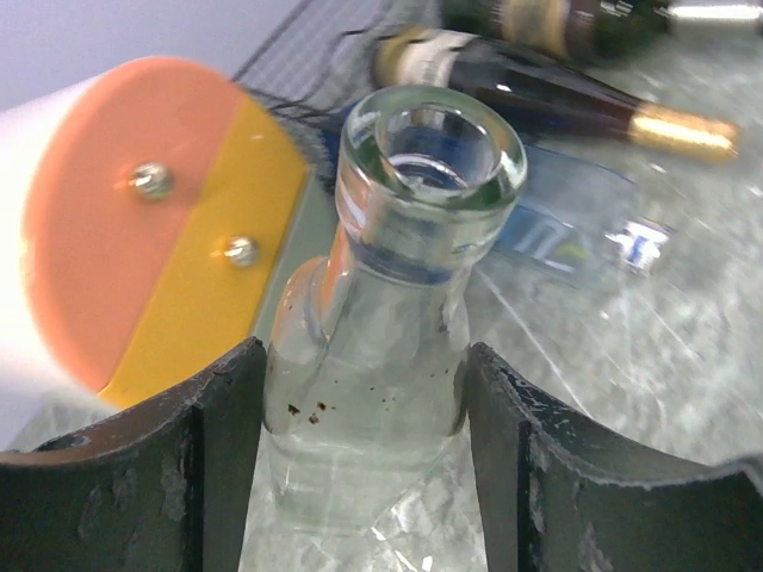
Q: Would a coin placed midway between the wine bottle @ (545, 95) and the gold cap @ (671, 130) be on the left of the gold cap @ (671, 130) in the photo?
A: yes
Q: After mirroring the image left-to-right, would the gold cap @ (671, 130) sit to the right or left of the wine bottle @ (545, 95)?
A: left
